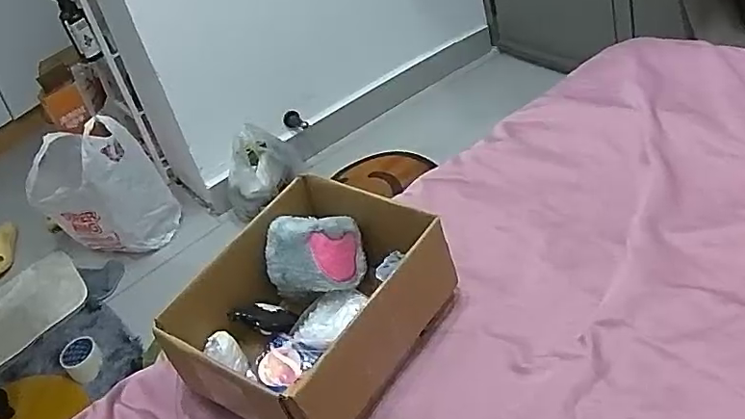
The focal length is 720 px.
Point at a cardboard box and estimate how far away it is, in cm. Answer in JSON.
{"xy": [319, 414], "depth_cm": 48.3}
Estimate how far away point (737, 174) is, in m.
0.641
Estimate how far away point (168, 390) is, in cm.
60.0
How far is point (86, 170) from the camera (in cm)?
135.7
